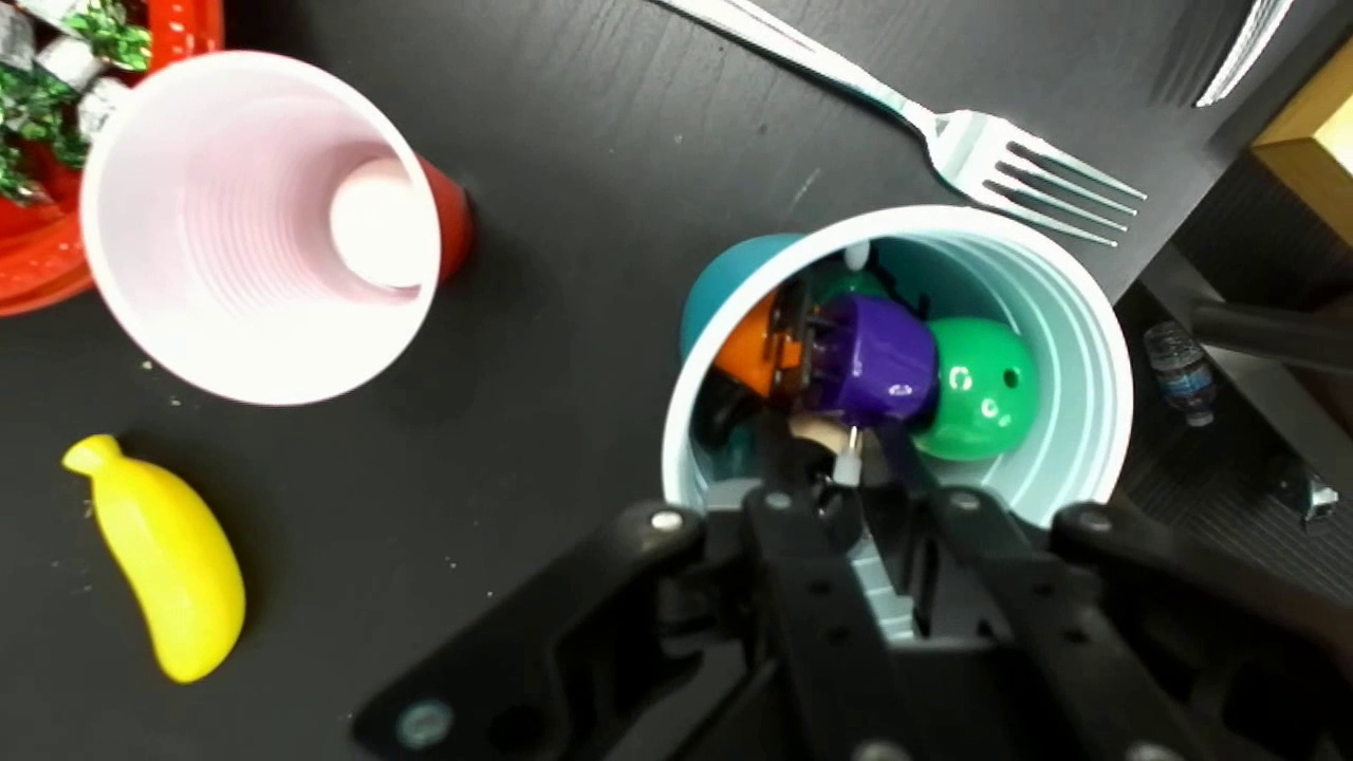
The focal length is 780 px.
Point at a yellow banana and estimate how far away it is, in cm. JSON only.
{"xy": [156, 521], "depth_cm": 26.8}
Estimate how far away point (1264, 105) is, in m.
0.258
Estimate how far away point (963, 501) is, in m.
0.127
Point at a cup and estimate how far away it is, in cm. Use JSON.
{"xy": [237, 138], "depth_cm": 19.6}
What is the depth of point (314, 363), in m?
0.198
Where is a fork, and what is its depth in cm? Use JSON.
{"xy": [969, 138], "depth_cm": 25.8}
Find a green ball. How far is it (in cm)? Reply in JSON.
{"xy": [988, 426], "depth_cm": 17.9}
